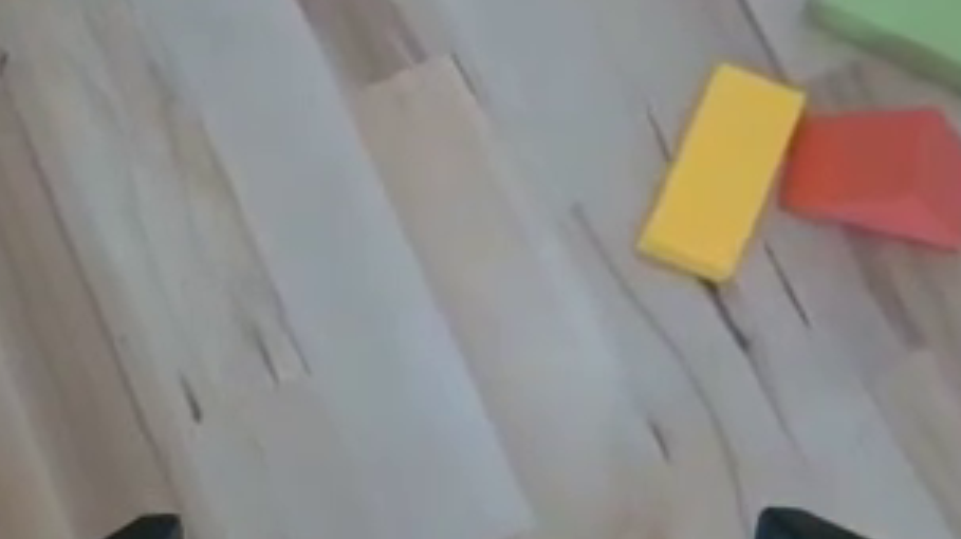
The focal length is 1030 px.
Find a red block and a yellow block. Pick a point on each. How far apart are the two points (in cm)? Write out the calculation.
Red block: at (886, 172), depth ≈ 30.2 cm
Yellow block: at (746, 118), depth ≈ 30.9 cm
Offset in the image plane ≈ 4.2 cm
Depth offset = 30.9 - 30.2 = 0.7 cm
Total distance = √(offset in the image plane² + depth offset²) = √(4.2² + 0.7²) = 4.3 cm
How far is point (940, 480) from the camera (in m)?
0.306
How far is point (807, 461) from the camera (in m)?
0.309
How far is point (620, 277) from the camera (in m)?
0.319
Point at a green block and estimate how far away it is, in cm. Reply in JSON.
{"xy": [908, 1], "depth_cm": 31.2}
